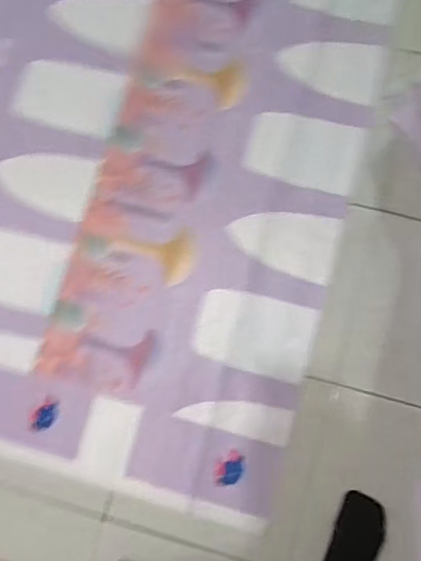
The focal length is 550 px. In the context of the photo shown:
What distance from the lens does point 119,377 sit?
1.226 metres

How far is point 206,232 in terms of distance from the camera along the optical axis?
4.118 feet

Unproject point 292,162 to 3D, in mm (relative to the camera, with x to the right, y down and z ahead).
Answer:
(189, -268, 1257)

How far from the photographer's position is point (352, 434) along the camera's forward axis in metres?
1.170

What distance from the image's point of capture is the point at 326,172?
4.045 ft

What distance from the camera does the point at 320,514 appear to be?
3.717ft

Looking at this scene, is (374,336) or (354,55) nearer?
(374,336)

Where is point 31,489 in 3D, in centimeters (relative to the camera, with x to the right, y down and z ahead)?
(-38.4, 45.4, 121.8)

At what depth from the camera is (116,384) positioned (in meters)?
1.226

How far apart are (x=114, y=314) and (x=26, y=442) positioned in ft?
1.112

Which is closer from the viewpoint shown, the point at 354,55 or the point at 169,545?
the point at 169,545

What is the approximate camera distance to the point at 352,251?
1.214 metres

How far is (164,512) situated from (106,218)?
2.144ft

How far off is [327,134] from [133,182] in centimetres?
44.9

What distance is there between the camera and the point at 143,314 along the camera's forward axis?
1.241m

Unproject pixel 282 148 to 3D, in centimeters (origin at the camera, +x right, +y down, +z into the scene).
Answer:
(16.6, -30.1, 125.9)

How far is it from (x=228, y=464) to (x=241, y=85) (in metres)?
0.859

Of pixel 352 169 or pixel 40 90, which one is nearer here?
pixel 352 169

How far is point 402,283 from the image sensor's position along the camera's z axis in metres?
1.208

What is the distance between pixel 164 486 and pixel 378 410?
48.9 cm

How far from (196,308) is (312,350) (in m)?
0.272
